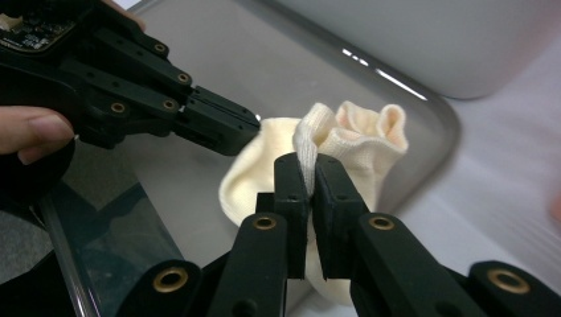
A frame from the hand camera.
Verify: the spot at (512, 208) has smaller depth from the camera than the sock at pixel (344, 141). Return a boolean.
False
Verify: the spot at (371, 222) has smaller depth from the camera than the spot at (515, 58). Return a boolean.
True
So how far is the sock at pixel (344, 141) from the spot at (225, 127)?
It's about 2.7in.
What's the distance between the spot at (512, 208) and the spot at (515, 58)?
My estimate is 3.0in.
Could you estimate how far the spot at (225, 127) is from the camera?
Close to 5.8in.
